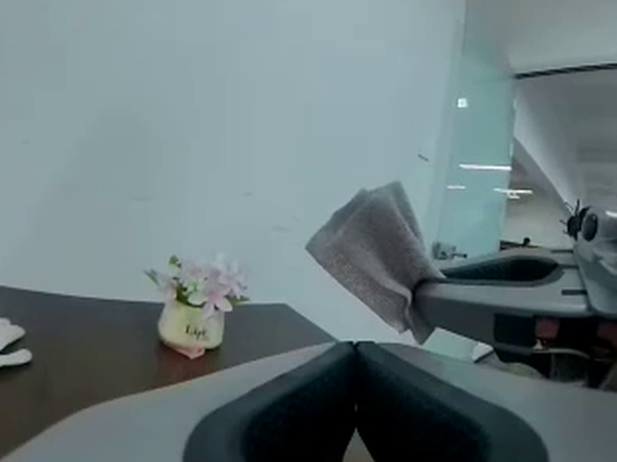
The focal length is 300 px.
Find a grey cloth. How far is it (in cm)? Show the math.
Location: (371, 246)
Edges: (359, 298), (422, 234)
Size in the image = √((422 − 359)² + (298 − 234)²) = 90 px
Actual size ≈ 5.5 cm
Depth = focal length × actual size ÷ size in the image = 300 × 5.5 ÷ 90 = 18.3 cm
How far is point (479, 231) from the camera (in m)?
1.75
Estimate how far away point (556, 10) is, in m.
1.87
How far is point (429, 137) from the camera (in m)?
1.42
